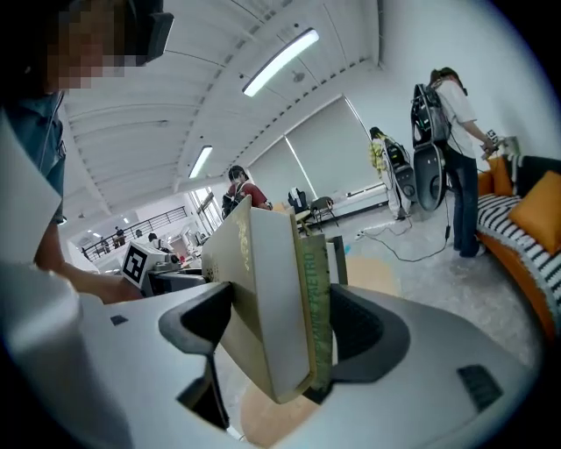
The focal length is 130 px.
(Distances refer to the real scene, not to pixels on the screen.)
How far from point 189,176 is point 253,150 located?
6.413 ft

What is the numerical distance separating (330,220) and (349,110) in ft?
8.557

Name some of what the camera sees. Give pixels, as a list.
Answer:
- book (272, 298)
- backpack (429, 121)
- sofa (526, 228)

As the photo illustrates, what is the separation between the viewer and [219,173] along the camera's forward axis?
430.3 cm

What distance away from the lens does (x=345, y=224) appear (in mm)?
2654

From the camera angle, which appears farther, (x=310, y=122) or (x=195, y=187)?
(x=195, y=187)

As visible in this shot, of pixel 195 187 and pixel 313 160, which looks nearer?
pixel 313 160

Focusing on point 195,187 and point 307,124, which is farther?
point 195,187

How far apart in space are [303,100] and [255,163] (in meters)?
2.275

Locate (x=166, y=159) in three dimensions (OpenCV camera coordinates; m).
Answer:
(-2.361, -1.275, 2.059)

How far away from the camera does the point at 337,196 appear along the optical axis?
3010 mm

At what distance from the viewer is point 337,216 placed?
3.138 metres

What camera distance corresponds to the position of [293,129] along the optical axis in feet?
9.690

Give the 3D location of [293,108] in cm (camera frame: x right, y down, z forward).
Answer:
(26.8, -266.9, 256.2)

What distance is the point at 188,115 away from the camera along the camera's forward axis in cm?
146.2

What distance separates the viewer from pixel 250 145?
3572mm

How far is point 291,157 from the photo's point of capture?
10.885 feet

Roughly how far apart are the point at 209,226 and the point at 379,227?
581.3cm
